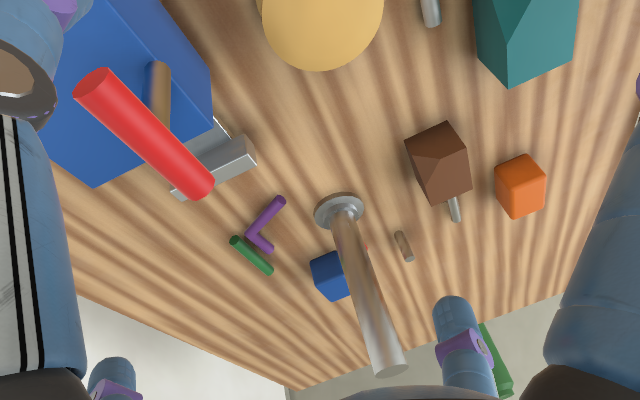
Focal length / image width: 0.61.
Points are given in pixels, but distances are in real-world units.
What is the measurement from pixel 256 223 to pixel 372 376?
2.494 m

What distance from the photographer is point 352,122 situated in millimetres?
436

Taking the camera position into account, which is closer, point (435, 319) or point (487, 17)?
point (435, 319)

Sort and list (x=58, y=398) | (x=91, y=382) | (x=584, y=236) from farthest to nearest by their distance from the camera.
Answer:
(x=584, y=236)
(x=91, y=382)
(x=58, y=398)

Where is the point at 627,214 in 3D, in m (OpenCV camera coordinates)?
(0.046, 0.002, 0.059)

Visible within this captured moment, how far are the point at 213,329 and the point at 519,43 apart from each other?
64.5cm

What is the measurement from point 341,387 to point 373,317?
8.420ft

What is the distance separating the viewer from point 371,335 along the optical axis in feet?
1.350

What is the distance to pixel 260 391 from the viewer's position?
5.030 feet

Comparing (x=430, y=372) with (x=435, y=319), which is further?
(x=430, y=372)

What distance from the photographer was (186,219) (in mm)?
491

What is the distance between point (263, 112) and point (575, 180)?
0.511m

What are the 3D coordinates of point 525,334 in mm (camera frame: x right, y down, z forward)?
(1279, 837, 2465)

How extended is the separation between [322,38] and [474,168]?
33.5 cm

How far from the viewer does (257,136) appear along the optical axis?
16.58 inches

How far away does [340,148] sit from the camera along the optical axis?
18.13 inches

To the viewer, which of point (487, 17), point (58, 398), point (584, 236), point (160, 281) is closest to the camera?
point (58, 398)

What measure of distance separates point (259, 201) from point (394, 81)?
216 mm

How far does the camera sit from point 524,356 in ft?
7.881

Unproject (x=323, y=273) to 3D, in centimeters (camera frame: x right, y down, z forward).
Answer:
(0.5, 11.0, 59.5)

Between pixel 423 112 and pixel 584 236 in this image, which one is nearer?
pixel 423 112

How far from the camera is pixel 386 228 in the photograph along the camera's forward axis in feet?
1.980

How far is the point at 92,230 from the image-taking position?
470 millimetres
